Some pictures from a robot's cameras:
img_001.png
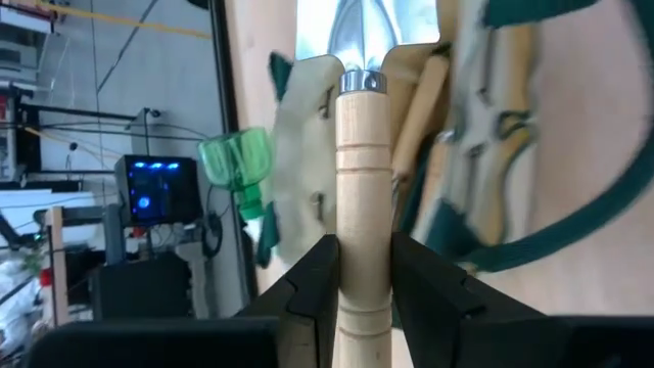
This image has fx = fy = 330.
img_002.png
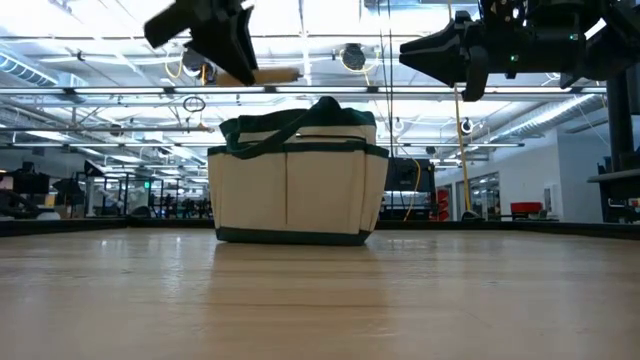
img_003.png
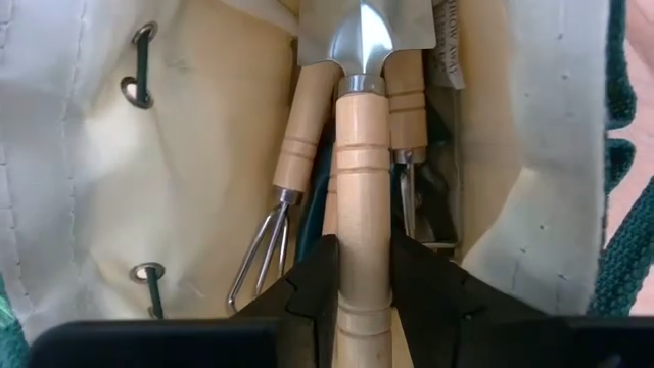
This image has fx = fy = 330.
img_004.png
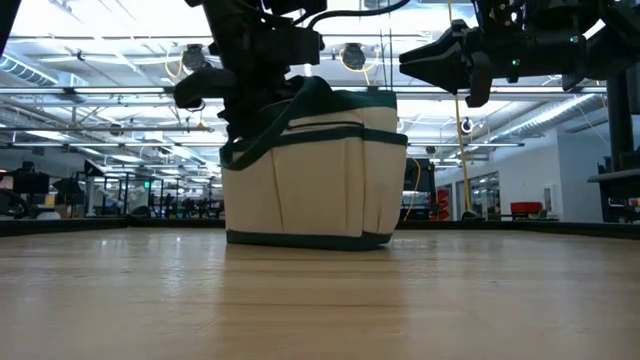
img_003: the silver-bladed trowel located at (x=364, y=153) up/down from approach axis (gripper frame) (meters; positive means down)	-0.031
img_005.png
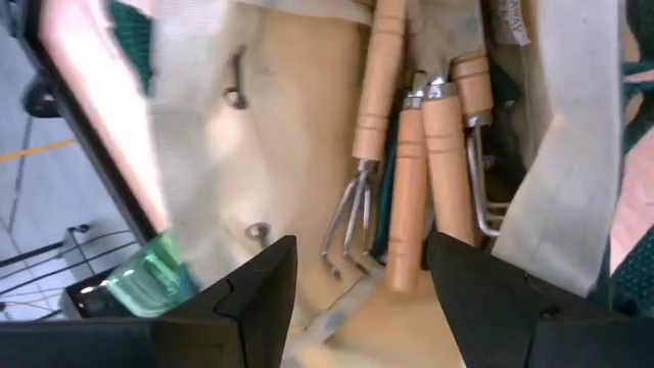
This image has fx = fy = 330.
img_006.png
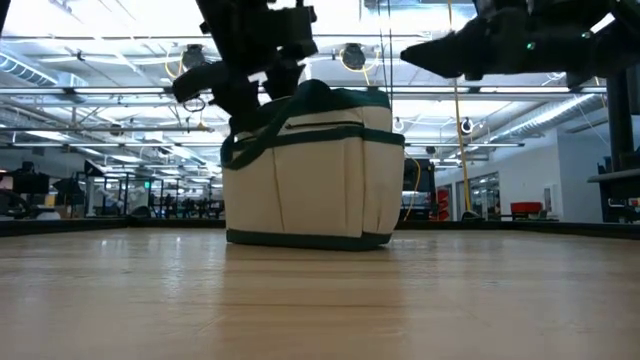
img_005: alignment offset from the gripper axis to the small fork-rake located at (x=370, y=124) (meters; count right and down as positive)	(0.011, -0.027)
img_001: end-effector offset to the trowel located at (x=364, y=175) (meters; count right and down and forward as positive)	(0.000, -0.025, -0.003)
